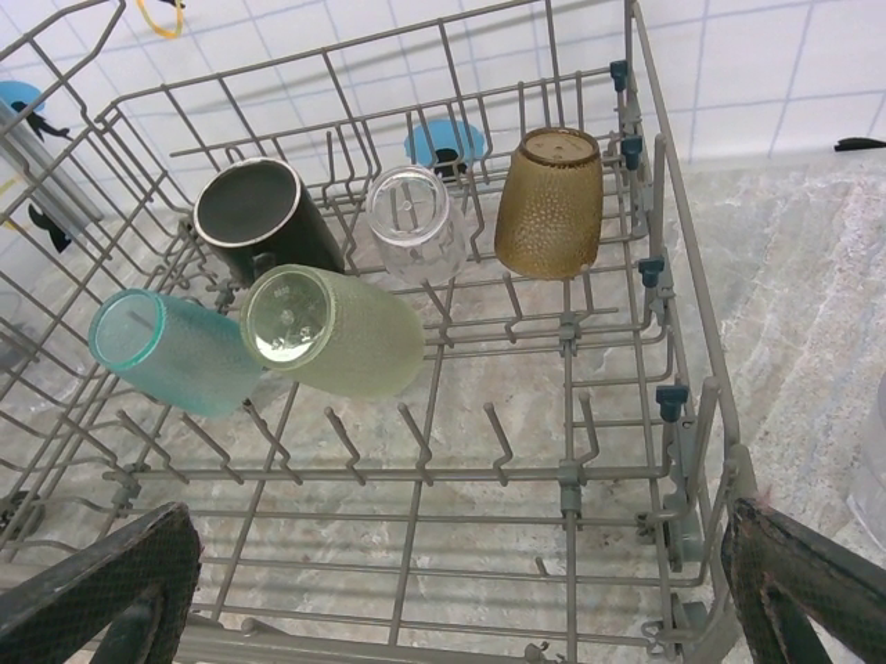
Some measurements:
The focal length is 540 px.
If the gripper's fingertips are the origin and the axes are the camera's (x forward, y right, z down), what are the mug's coordinates in cm? (28.0, -13.1, -12.0)
Give the position of the tumbler in the camera frame (x forward, y right, z down), in cm. (33.0, 6.3, -8.0)
